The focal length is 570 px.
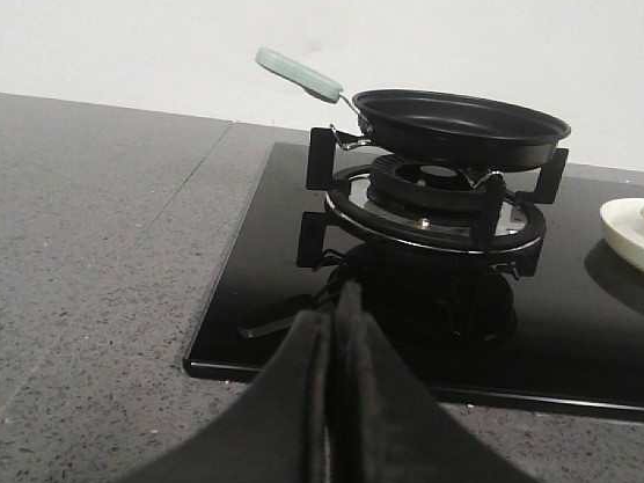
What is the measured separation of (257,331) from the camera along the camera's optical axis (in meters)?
0.28

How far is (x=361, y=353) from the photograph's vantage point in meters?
0.10

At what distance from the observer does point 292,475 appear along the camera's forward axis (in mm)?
62

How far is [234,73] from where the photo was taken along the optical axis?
0.70 metres

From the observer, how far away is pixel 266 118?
72.0 cm

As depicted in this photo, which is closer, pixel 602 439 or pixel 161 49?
pixel 602 439

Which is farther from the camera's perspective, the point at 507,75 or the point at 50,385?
the point at 507,75

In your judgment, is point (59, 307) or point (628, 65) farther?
point (628, 65)

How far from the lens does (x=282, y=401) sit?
82 millimetres

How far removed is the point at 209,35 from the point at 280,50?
3.38 inches

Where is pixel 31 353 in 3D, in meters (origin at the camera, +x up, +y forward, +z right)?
(-0.049, 0.258, -0.127)

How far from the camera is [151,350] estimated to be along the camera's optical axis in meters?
0.27

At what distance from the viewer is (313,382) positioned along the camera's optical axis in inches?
3.51

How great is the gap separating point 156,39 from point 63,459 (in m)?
0.58

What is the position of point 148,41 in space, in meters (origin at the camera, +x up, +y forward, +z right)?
(0.238, 0.683, -0.205)

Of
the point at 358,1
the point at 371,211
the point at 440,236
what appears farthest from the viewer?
the point at 358,1

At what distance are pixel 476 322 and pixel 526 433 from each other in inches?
3.11

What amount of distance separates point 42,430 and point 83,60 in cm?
58.5

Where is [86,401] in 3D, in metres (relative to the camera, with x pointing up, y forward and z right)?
(-0.063, 0.234, -0.094)

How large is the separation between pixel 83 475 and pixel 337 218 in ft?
0.88

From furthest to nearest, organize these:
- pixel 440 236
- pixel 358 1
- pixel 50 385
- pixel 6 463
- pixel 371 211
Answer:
1. pixel 358 1
2. pixel 371 211
3. pixel 440 236
4. pixel 50 385
5. pixel 6 463

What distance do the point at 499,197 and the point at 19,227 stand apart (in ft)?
1.03

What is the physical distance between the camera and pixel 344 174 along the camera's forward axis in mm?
486
